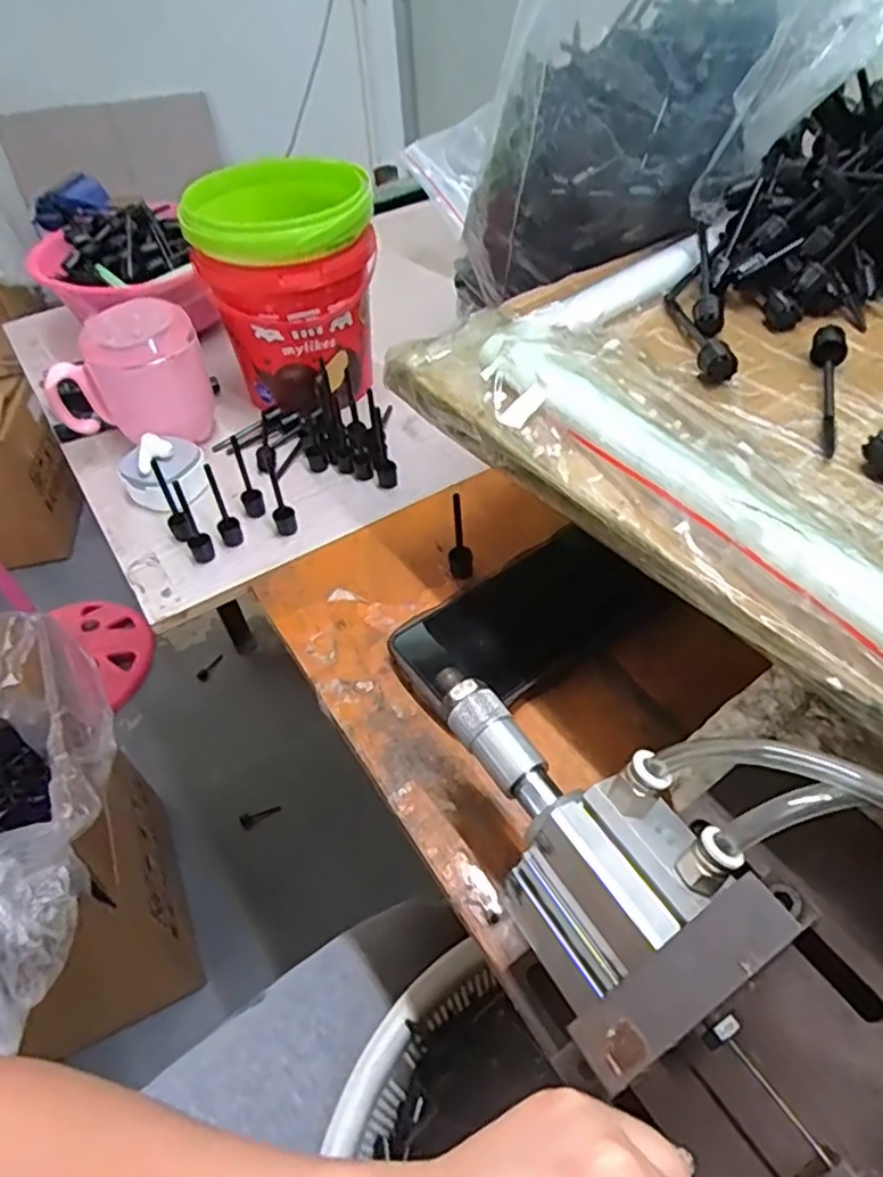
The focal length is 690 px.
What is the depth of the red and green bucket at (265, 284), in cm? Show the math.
Opposite edges: (283, 157), (283, 411)
Physical size ≈ 20.1 cm
Size in pixels = 411 - 157 = 254 px
Distance = focal length · physical size / size in pixels = 690 · 20.1 / 254 = 54.6 cm
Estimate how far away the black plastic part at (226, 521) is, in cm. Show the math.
Opposite edges: (208, 464), (235, 547)
Physical size ≈ 5.8 cm
Size in pixels = √((235 - 208)² + (547 - 464)²) = 87 px
Distance = focal length · physical size / size in pixels = 690 · 5.8 / 87 = 46.0 cm
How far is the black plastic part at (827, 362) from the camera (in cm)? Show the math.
Opposite edges: (839, 326), (823, 456)
Physical size ≈ 5.9 cm
Size in pixels = √((839 - 823)² + (456 - 326)²) = 131 px
Distance = focal length · physical size / size in pixels = 690 · 5.9 / 131 = 31.1 cm
